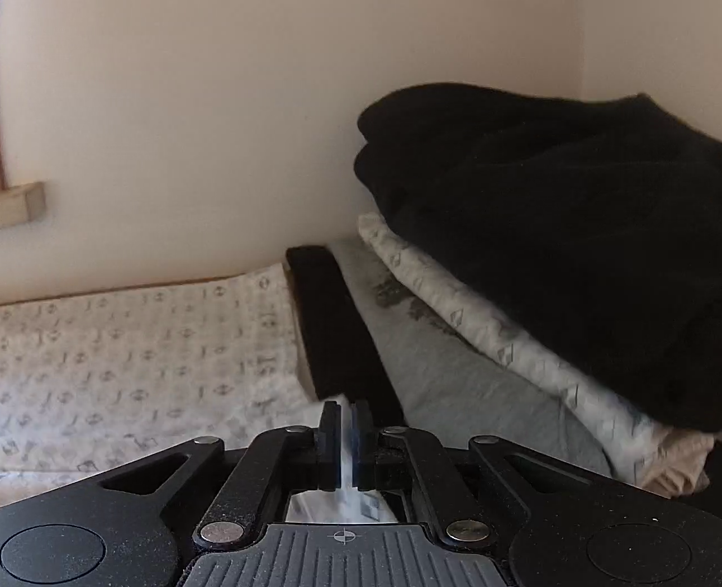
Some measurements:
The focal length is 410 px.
(1) Depth to point 584,586, please.
A) 3 cm
B) 6 cm
C) 4 cm
D) 9 cm
Solution: C
(2) Point 356,241 or point 110,335: which one is farther away from the camera?
A) point 110,335
B) point 356,241
Solution: B
(3) Camera-wise, point 444,373 or point 331,16, which is closer?
A) point 331,16
B) point 444,373
Solution: B
(4) camera to point 252,77 distance pls
A) 130 cm
B) 49 cm
C) 80 cm
D) 30 cm
Solution: D
(5) How far is point 654,112 from where the picture was taken?
A) 25 cm
B) 49 cm
Solution: A
(6) I'd like to know the distance between point 584,586 and point 654,112.
A) 74 cm
B) 34 cm
C) 7 cm
D) 16 cm
Solution: B
(7) Determine the distance from point 110,335 to point 252,77.
A) 23 cm
B) 47 cm
C) 94 cm
D) 12 cm
Solution: A
